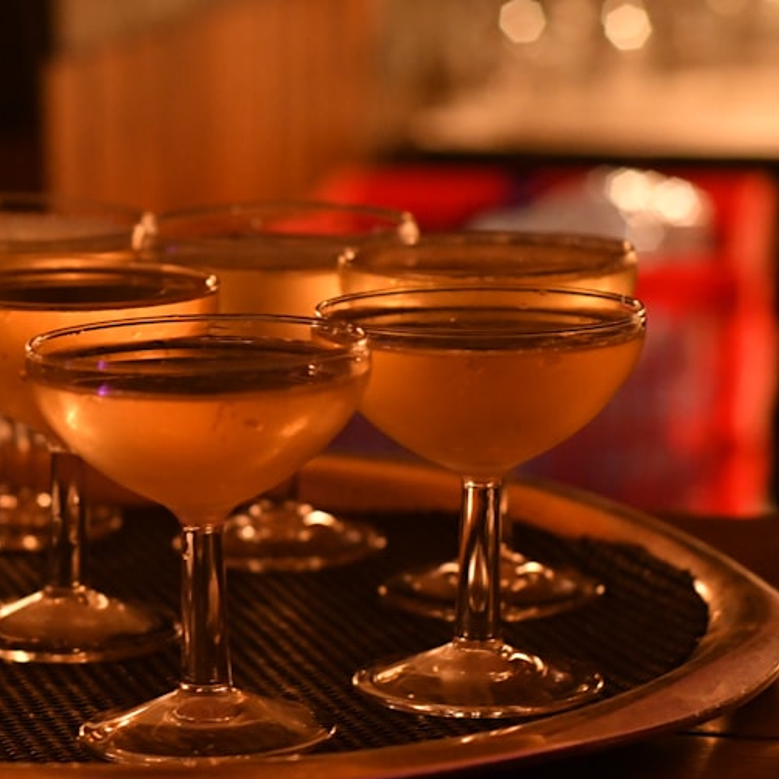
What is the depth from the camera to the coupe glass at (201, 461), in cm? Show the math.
Edges: (190, 315), (190, 764)
Actual size across the view ≈ 12.2 cm
Size in the image = 764 - 315 = 449 px
Focal length ≈ 3650 px
Depth = focal length * actual size / size in the image = 3650 * 12.2 / 449 = 99.2 cm
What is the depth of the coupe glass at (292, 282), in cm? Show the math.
Edges: (278, 202), (278, 571)
Actual size across the view ≈ 12.6 cm
Size in the image = 571 - 202 = 369 px
Depth = focal length * actual size / size in the image = 3650 * 12.6 / 369 = 124.6 cm
